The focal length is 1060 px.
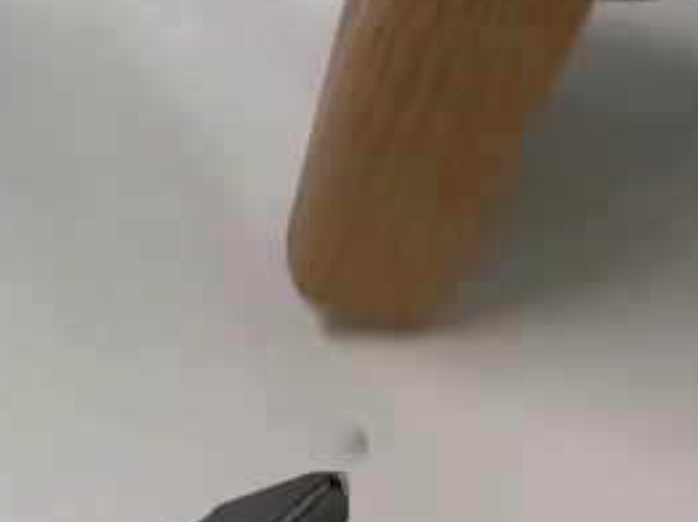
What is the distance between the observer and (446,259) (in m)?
0.180

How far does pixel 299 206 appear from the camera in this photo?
0.186m

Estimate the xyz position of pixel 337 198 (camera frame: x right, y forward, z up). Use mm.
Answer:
(-2, 179, 10)

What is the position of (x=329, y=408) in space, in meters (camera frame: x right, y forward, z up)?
(-0.003, 0.186, -0.026)

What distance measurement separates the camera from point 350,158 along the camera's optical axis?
0.176m

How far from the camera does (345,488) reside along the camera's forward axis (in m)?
0.107

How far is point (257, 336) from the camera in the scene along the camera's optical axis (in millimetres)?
200

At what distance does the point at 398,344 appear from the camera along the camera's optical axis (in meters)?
0.194

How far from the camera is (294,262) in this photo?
0.615ft

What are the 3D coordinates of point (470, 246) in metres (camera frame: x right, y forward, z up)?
(0.021, 0.181, 0.002)

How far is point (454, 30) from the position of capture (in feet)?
0.529

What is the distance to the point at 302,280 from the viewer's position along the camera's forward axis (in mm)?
186
